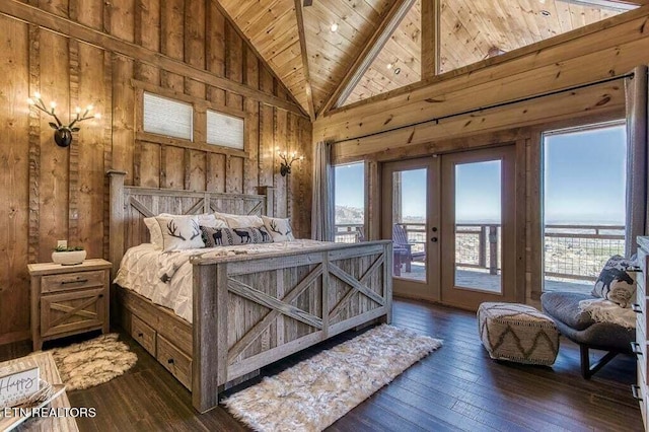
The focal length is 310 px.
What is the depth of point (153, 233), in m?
3.352
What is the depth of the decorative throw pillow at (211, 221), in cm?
386.5
